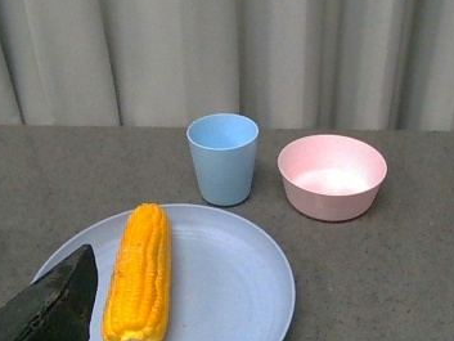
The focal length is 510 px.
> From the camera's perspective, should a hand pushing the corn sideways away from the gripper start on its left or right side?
right
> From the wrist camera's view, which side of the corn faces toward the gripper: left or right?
right
